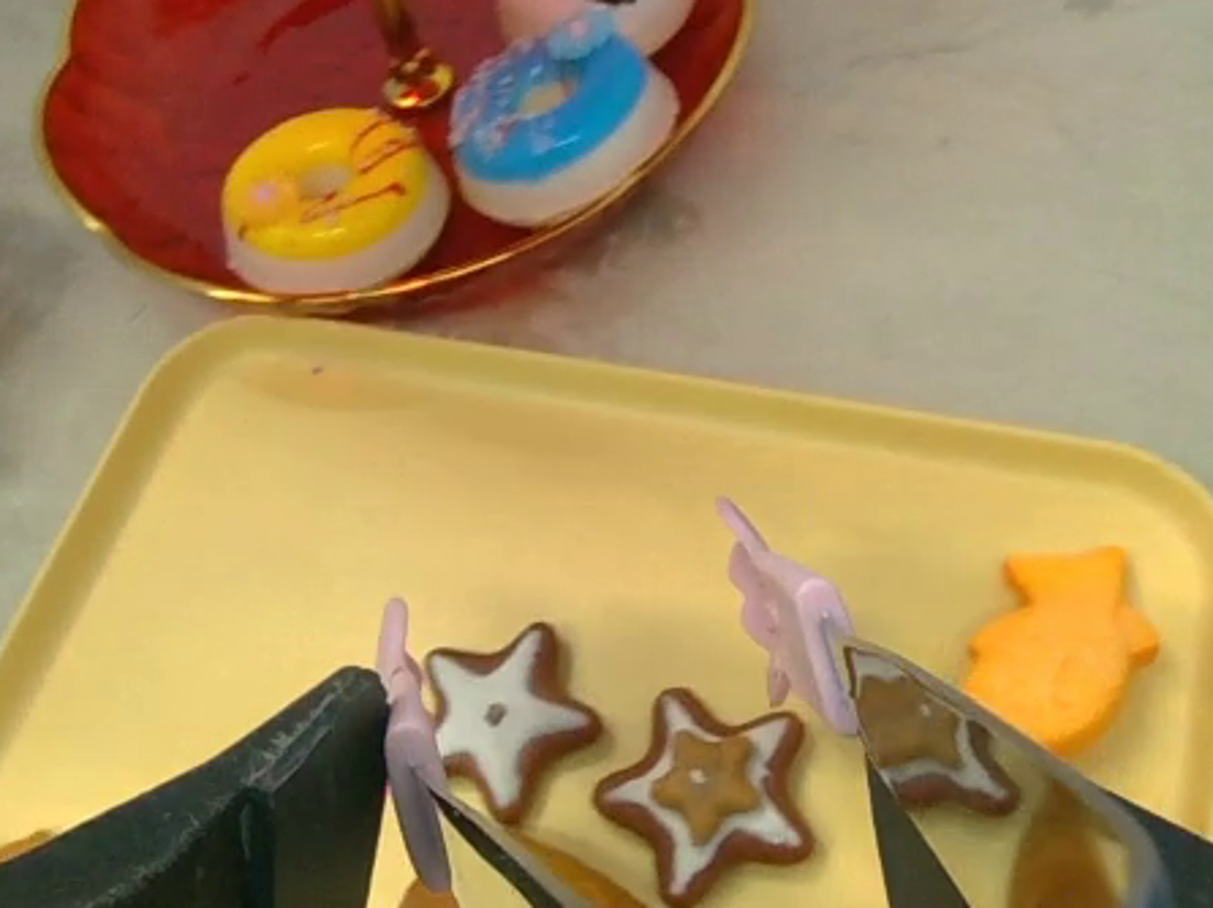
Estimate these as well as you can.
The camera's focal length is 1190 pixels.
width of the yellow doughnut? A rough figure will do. My estimate is 66 mm.
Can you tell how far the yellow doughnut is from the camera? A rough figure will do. 349 mm or so.
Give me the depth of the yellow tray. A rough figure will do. The yellow tray sits about 341 mm away.
